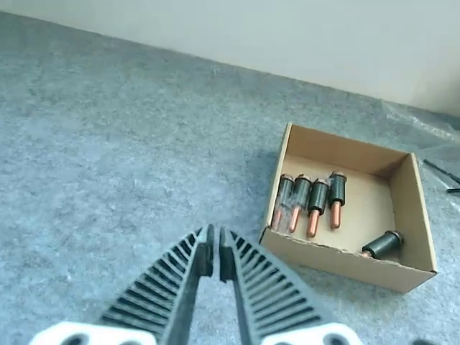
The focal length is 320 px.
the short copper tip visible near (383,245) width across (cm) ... 1.8
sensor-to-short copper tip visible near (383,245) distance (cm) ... 32.6
